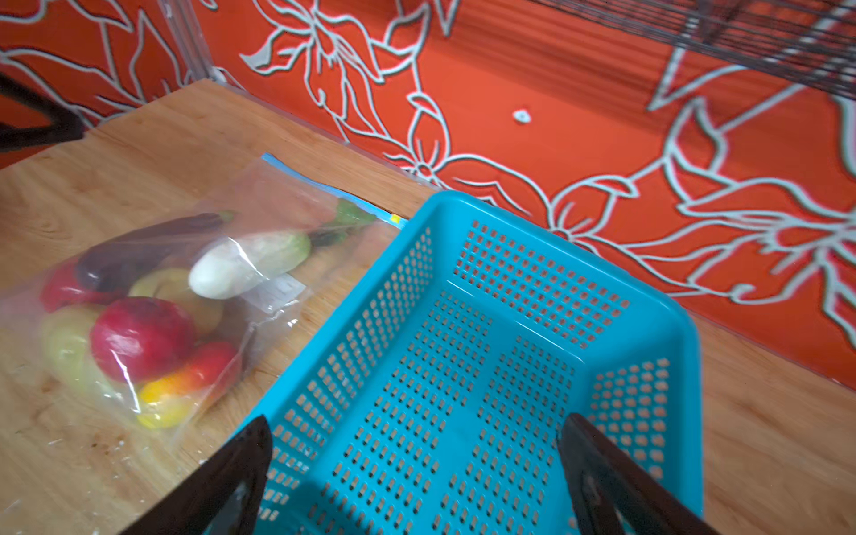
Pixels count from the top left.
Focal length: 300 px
The forward offset of the teal basket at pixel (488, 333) from the gripper's fingertips along the gripper's pointing direction is 21 cm.
Lining my fingers up with the teal basket takes a sideways move of 9 cm to the right.
